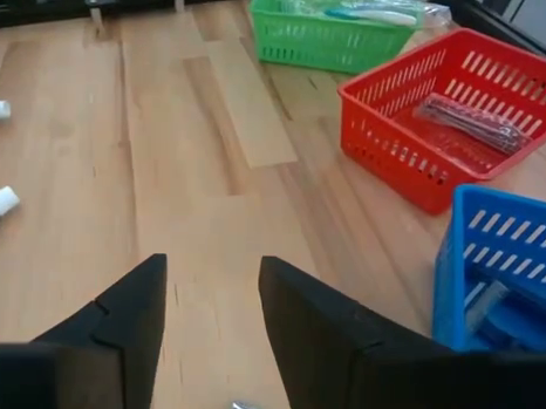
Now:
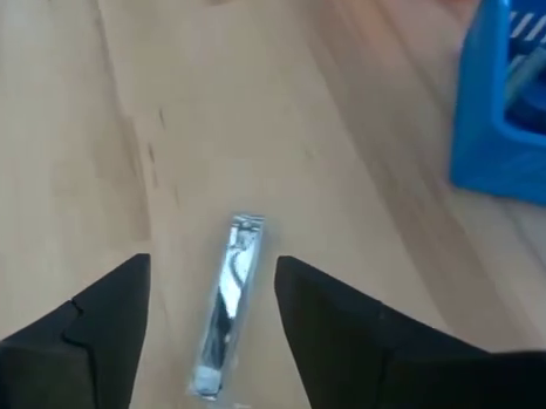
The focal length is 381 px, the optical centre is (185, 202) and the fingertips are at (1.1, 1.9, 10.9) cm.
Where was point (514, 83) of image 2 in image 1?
[478, 309]
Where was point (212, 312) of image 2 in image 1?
out of view
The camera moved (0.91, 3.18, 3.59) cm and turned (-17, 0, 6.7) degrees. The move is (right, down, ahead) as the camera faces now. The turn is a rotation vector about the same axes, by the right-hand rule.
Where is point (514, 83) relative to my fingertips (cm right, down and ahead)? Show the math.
Match in image 1: (478, 309)
Lens distortion: small
With the camera's turn undone = (478, 309) rotated by (17, 0, -6.7) degrees = (475, 160)
Disparity in y = 160 - 83 = 77 px
Pixels from centre = 160 - 202 = -42 px
Depth = (focal length * move down - pixels from centre * move ahead) / disparity = (381 * 3.18 - (-42) * 3.59) / 77 = (1211.58 - (-150.78)) / 77 = 1362.36 / 77 = 17.7 cm
Right of the camera ~ 15.5 cm
Down from the camera ~ -5.6 cm
Offset = (right, down, depth) - fingertips = (15.5, -5.6, 17.7) - (1.1, 1.9, 10.9) = (14.4, -7.5, 6.8) cm
Between the fingers? no
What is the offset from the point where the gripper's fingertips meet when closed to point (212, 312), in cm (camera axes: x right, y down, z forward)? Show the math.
Match in image 1: out of view, so can't triangulate
Depth by eye ~ 16.2 cm
Right of the camera = (x - centre x) * depth / focal length = (212 - 185) * 16.2 / 381 = 1.1 cm
Down from the camera = (y - centre y) * depth / focal length = (312 - 202) * 16.2 / 381 = 4.7 cm
Offset = (right, down, depth) - fingertips = (1.1, 4.7, 16.2) - (1.1, 1.9, 10.9) = (0.0, 2.8, 5.3) cm
Between the fingers? no
